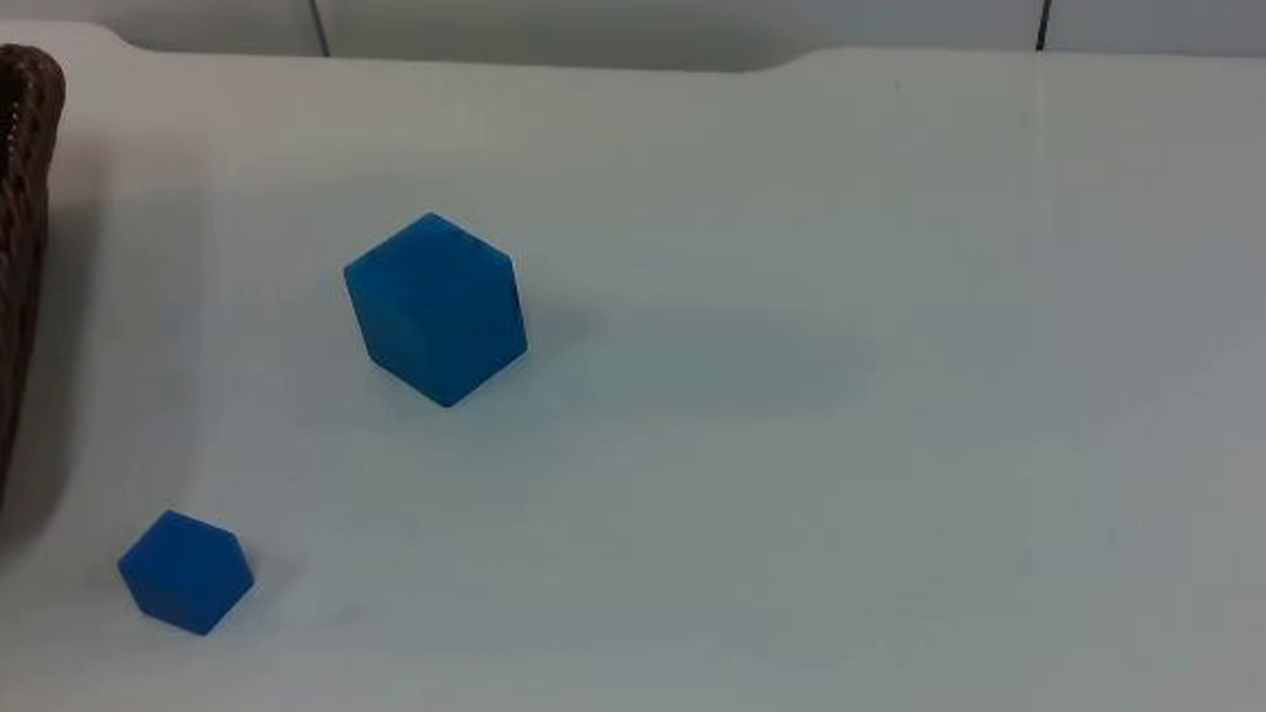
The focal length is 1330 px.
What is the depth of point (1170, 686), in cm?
45.9
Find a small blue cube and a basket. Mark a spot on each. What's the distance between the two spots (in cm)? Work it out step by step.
Small blue cube: at (434, 299), depth: about 52.8 cm
Basket: at (31, 79), depth: about 58.2 cm
Gap in the image plane: about 21.2 cm
Depth gap = 58.2 - 52.8 = 5.4 cm
Straight-line distance = sqrt(gap in the image plane^2 + depth gap^2) = sqrt(21.2^2 + 5.4^2) = 21.9 cm
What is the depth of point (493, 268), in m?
0.540
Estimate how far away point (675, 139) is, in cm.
67.8
